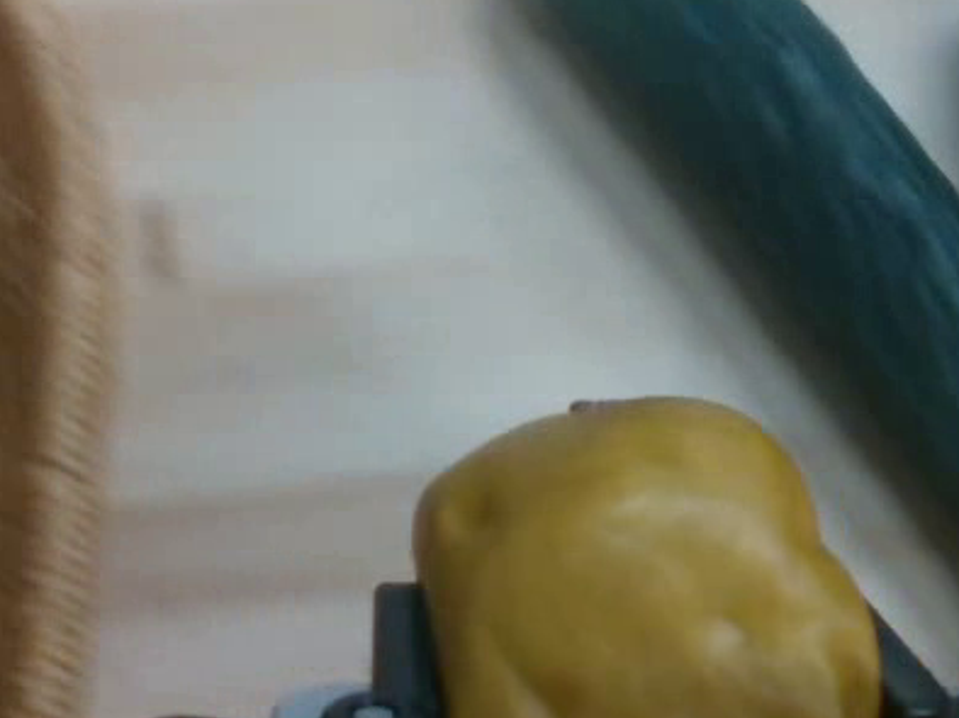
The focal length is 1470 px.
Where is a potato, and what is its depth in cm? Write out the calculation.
Position in the image: (653, 636)
Edges: (436, 642), (877, 642)
Span in pixels = 877 - 436 = 441 px
True span ~ 4.4 cm
Distance from the camera = focal length * true span / span in pixels = 1470 * 4.4 / 441 = 14.7 cm
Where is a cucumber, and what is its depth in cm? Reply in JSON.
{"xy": [860, 276], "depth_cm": 29.4}
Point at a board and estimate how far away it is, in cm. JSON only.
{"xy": [324, 298], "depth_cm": 32.1}
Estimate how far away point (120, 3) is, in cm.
34.6
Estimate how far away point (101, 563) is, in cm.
30.5
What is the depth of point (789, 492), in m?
0.159
